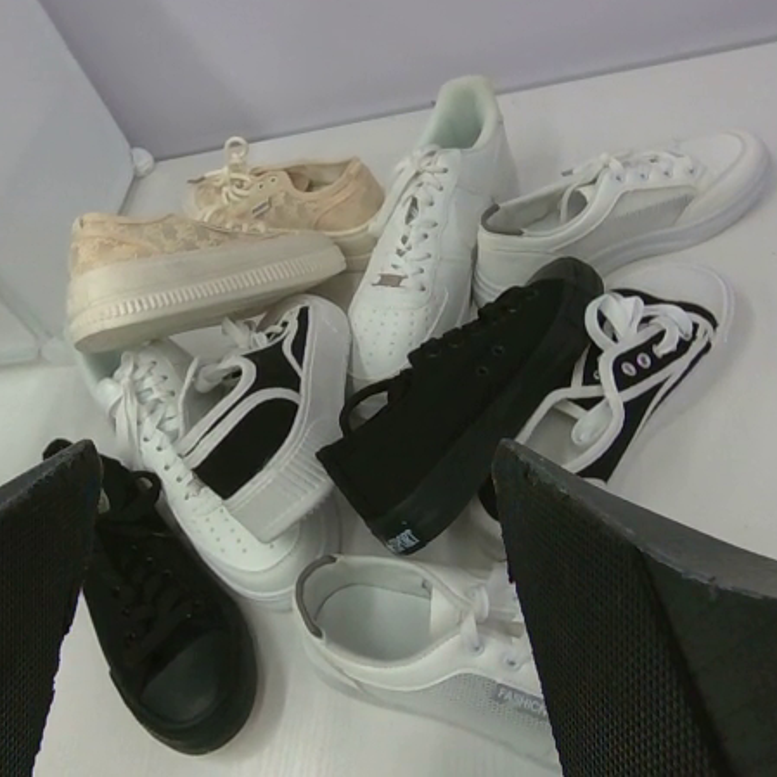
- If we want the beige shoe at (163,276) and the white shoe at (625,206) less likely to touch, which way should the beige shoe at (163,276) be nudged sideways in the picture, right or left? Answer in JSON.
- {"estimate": "left"}
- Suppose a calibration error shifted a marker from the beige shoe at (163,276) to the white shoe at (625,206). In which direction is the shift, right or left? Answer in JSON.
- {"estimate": "right"}
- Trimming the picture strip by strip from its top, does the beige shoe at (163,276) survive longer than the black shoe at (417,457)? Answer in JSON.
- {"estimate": "no"}
